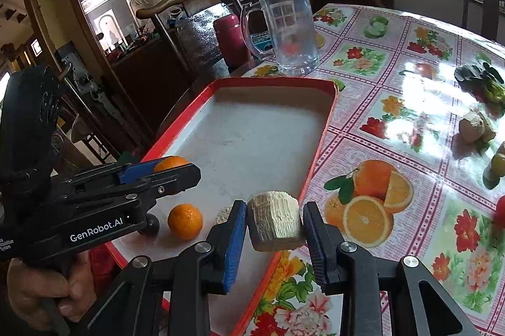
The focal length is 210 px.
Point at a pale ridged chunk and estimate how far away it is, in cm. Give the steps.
Pixel: (275, 220)
Edge pixels: (248, 227), (299, 216)
Apparent span = sqrt((299 - 248)^2 + (227 - 216)^2) = 52 px
Actual span: about 2.8 cm
Depth = focal length * actual span / apparent span = 210 * 2.8 / 52 = 11.3 cm
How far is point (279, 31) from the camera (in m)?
0.310
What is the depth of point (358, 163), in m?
0.207
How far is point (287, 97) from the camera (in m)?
0.296
